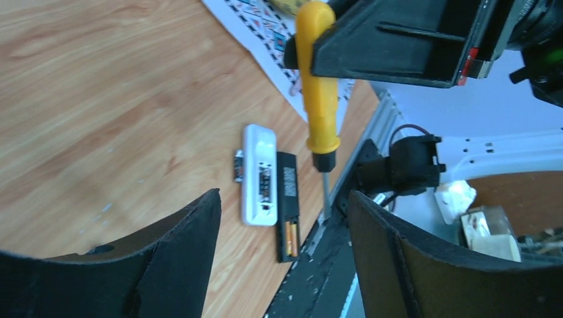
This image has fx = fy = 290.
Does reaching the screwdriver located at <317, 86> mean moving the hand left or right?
Right.
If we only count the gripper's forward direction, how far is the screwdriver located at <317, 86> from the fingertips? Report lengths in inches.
1.3 in.
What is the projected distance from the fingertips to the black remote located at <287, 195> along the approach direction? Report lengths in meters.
0.131 m.
